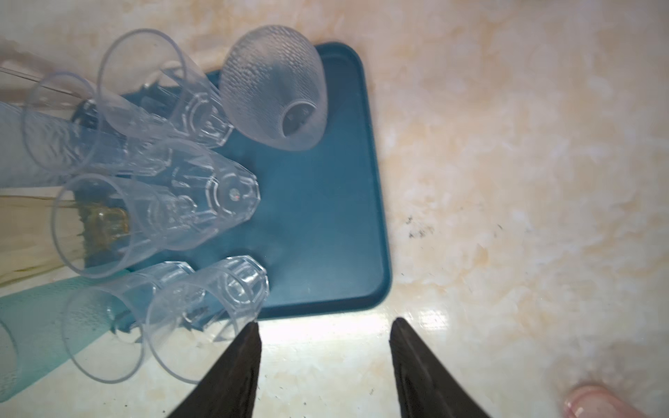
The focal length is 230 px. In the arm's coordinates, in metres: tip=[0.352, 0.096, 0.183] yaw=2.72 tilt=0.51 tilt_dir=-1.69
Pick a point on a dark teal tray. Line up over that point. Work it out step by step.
Dark teal tray: at (312, 234)
Where the gripper would land: (352, 253)
Gap right in the picture ≈ -0.047 m
Gap up in the picture ≈ 0.019 m
Picture right, in the arm's axes = (cos(yaw), sin(yaw)) = (cos(2.72), sin(2.72)) = (-0.912, 0.409)
Picture up, in the arm's axes = (-sin(yaw), cos(yaw)) = (-0.409, -0.912)
Move = gap right × picture right + gap up × picture up = -0.047 × (-0.912, 0.409) + 0.019 × (-0.409, -0.912) = (0.035, -0.037) m
Goal = tip + move = (0.352, 0.096) + (0.035, -0.037) = (0.387, 0.059) m
Distance to move = √(0.035² + (-0.037)²) = 0.051 m
Lined up to begin with (within 0.02 m)? 0.051 ≥ 0.02, so no
